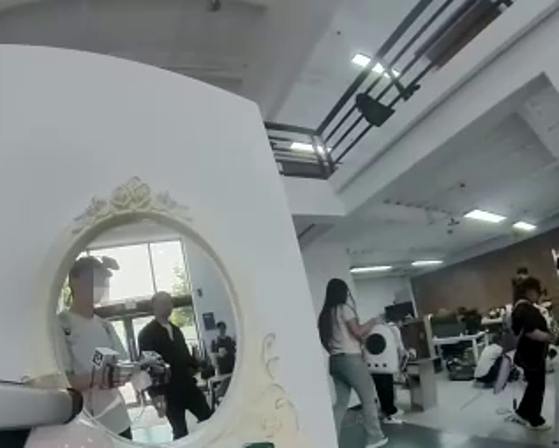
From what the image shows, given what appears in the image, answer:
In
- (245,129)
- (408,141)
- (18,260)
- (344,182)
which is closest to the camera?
(18,260)

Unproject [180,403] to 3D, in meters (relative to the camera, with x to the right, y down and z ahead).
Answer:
(-0.220, 0.398, 0.481)

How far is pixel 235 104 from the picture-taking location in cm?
100.9

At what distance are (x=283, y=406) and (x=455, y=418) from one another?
10.094 ft

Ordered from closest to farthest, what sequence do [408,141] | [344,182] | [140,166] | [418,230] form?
[140,166]
[408,141]
[344,182]
[418,230]

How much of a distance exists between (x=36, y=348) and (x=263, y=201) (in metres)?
0.716

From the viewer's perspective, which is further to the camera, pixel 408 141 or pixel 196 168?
pixel 408 141

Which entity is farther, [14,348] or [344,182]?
[344,182]

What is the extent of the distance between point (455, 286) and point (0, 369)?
592.2 cm

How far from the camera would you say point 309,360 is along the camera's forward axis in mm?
660

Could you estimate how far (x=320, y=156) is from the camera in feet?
11.462

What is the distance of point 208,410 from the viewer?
0.497 m

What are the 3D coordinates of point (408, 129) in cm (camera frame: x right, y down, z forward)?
(111.3, -85.8, 238.7)

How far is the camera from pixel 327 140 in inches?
140.44

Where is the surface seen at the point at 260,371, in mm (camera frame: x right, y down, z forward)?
(-38, 342, 561)

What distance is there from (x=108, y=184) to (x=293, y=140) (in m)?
3.025

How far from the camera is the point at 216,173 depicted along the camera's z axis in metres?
0.787

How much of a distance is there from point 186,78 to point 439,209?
3.944 m

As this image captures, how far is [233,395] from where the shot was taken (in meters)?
0.516

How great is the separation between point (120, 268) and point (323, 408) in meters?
0.659

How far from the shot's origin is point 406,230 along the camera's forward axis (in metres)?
4.112

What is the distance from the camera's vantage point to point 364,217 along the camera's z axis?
3.308m

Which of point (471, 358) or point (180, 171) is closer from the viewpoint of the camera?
point (180, 171)
